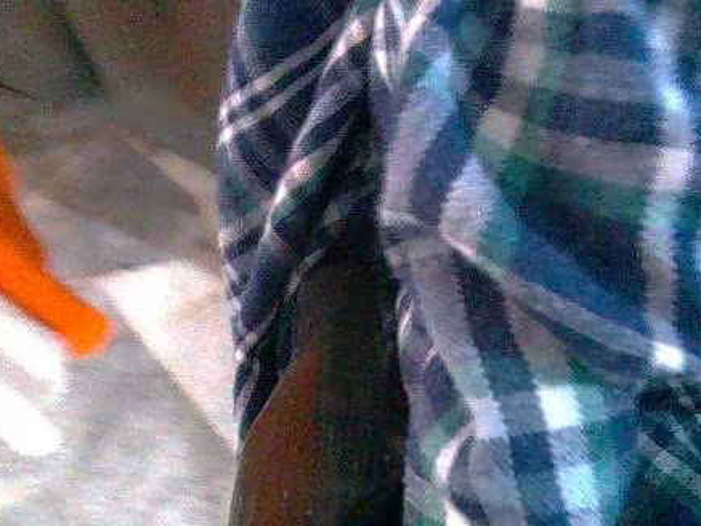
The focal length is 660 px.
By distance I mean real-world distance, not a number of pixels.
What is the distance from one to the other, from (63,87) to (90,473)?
49.1 centimetres

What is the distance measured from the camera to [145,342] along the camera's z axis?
0.809 meters

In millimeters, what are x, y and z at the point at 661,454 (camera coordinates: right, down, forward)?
(38, 24, 80)

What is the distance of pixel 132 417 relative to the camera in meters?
0.768

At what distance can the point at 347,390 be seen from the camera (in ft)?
0.200

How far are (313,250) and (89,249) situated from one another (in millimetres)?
839

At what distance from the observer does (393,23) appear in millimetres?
64

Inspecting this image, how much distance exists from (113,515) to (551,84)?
0.774 metres

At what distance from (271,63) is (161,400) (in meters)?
0.747

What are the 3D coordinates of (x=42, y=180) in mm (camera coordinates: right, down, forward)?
(-422, -113, 895)

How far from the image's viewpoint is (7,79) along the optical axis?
0.891 meters

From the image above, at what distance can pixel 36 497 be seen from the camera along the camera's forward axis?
0.723 meters

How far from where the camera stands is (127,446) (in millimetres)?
752

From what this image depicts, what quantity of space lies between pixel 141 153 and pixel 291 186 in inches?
35.16

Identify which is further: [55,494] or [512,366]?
[55,494]

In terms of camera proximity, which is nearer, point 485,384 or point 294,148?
point 485,384

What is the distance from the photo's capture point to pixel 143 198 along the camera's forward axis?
2.925ft

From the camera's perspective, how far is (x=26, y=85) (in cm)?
88.0

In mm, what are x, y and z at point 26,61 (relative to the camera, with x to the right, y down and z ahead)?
(-406, -253, 816)

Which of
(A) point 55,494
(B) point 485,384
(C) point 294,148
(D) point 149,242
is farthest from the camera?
(D) point 149,242

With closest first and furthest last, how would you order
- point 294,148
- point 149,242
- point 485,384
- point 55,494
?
1. point 485,384
2. point 294,148
3. point 55,494
4. point 149,242

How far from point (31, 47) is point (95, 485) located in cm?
52.6
